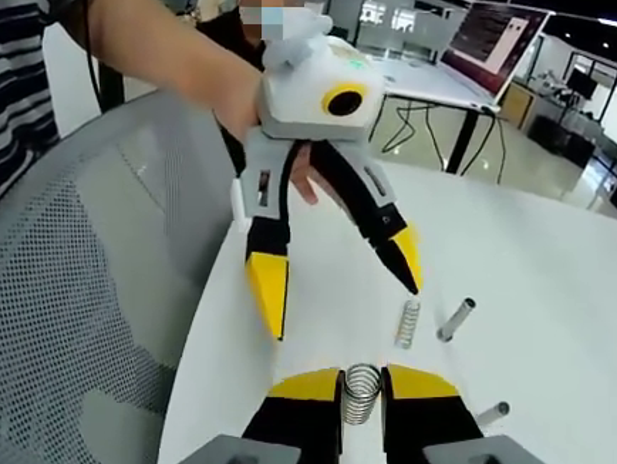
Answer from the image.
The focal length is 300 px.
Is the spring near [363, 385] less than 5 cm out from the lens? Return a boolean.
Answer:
false
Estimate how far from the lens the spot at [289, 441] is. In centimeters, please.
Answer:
6.3 cm
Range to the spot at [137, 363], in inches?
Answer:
8.2 in
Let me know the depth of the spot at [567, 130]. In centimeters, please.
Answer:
310.5 cm
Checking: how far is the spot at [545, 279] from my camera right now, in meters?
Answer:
0.333 m
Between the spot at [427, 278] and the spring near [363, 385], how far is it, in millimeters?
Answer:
242 mm
